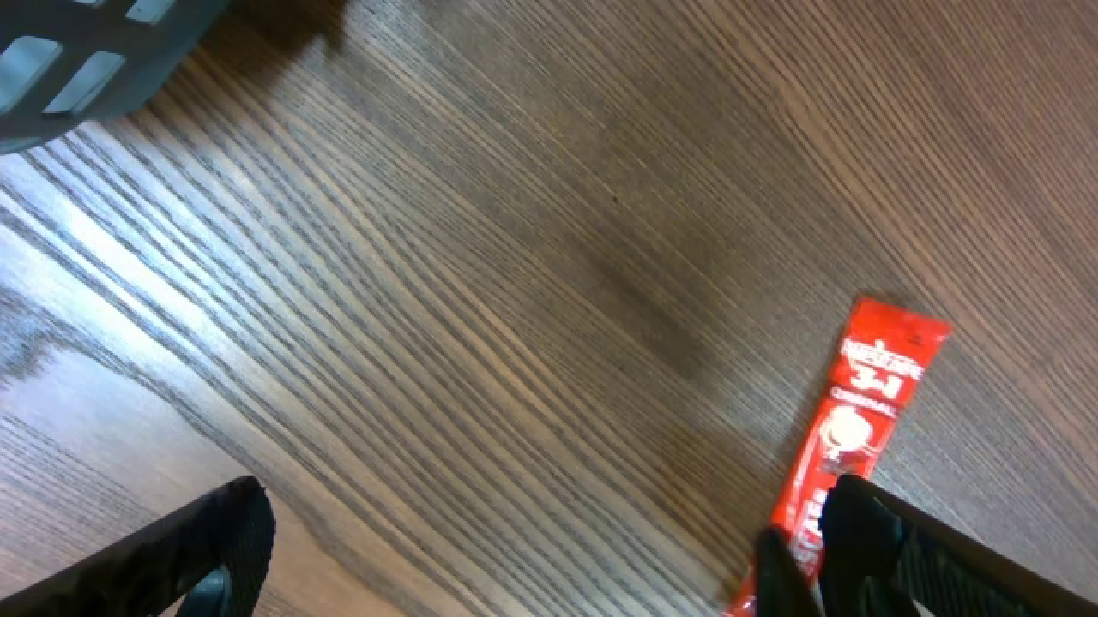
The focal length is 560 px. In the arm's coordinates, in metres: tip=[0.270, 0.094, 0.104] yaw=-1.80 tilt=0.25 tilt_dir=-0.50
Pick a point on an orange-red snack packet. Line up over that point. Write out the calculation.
Orange-red snack packet: at (894, 340)
Where the gripper would land: (528, 329)
Error right in the picture ~ 0.143 m
Error up in the picture ~ -0.004 m
Picture right, in the arm's axes = (cos(yaw), sin(yaw)) = (cos(-1.80), sin(-1.80)) = (-0.227, -0.974)
Picture up, in the arm's axes = (-sin(yaw), cos(yaw)) = (0.974, -0.227)
Move = error right * picture right + error up * picture up = 0.143 * (-0.227, -0.974) + (-0.004) * (0.974, -0.227) = (-0.036, -0.138) m
Target = tip + move = (0.270, 0.094) + (-0.036, -0.138) = (0.234, -0.044) m
Length of the move = sqrt((-0.036)**2 + (-0.138)**2) = 0.143 m
Lined up before moving (within 0.02 m)? 0.143 >= 0.02, so no
